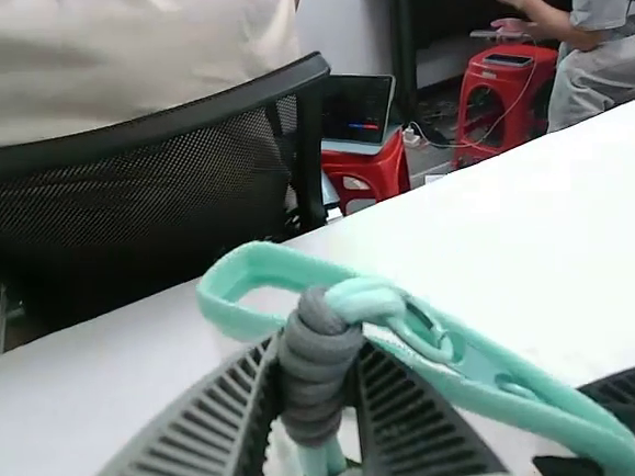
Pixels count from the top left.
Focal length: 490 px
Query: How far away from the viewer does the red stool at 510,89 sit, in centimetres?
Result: 188.1
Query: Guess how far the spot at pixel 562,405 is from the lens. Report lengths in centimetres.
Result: 12.3
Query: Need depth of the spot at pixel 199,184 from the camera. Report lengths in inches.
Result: 22.0
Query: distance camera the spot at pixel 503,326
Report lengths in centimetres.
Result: 40.8
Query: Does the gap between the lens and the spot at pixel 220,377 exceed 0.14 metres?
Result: no
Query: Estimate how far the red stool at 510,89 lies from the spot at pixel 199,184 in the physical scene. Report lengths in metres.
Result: 1.657
